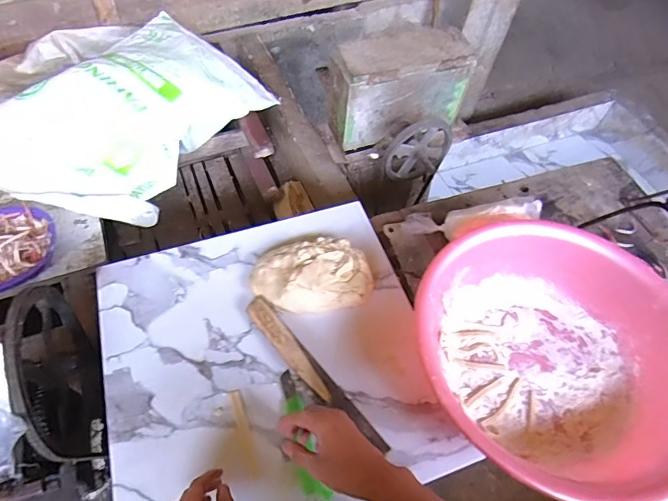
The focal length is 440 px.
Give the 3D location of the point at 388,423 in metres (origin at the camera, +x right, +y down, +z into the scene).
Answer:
(0.079, 0.251, 0.641)

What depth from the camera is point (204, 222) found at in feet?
4.37

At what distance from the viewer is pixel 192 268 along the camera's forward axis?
779mm

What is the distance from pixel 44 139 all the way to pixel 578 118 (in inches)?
91.42

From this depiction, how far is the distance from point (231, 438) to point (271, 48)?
1491 mm

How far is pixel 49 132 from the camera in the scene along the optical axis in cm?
103.6

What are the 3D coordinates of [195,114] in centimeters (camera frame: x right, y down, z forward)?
(-36.0, -35.4, 114.7)

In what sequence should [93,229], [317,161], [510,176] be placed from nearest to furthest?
1. [93,229]
2. [317,161]
3. [510,176]

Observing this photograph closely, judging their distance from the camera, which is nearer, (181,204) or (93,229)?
(93,229)

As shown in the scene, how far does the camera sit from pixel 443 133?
119.5 cm

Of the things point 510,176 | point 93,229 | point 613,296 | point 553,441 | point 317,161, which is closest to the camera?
point 553,441

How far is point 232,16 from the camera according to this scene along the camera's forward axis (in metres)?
1.58

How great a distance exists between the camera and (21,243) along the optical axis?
933 millimetres

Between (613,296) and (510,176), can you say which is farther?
(510,176)

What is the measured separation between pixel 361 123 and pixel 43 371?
0.87 metres

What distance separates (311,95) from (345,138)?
0.85m

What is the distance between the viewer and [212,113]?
3.883 feet

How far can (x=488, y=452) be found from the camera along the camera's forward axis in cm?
54.3

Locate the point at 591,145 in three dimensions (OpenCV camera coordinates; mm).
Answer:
(1374, -562, 2355)

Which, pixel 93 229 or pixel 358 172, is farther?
pixel 358 172

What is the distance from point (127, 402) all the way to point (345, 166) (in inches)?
31.94

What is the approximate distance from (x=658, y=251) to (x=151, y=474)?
39.80 inches

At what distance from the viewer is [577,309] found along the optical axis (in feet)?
2.58
